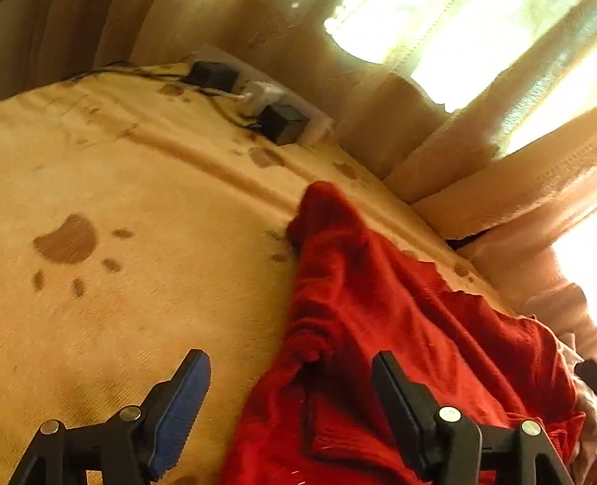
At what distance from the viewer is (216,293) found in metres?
0.153

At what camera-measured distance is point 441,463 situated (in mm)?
52

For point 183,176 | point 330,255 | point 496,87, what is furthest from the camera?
point 496,87

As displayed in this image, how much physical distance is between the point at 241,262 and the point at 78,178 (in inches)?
4.84

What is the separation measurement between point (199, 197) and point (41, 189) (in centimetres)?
11.0

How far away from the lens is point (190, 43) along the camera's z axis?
1.319 ft

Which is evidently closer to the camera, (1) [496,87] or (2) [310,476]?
(2) [310,476]

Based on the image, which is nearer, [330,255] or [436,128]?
[330,255]

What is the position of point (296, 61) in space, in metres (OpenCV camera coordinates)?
(-0.001, -0.289, 0.410)

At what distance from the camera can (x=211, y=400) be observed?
0.374ft

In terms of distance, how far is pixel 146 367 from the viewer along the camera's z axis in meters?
0.107

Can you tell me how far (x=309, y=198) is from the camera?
20.5cm

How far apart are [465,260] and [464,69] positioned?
0.302 m

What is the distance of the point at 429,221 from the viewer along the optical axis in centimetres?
44.4

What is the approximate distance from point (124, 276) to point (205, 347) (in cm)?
5.4

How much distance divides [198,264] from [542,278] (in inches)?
21.88

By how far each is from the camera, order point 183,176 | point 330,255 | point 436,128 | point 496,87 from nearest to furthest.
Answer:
point 330,255, point 183,176, point 496,87, point 436,128

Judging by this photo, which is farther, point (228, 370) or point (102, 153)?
point (102, 153)

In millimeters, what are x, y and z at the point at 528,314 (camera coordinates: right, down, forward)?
(464, 128, 452)

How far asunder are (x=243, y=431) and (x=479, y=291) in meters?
0.406

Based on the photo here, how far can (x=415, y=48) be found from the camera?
0.346 m

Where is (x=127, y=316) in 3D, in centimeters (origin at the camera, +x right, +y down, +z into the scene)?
(-7.9, 3.2, 11.8)

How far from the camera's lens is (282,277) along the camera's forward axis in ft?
0.613
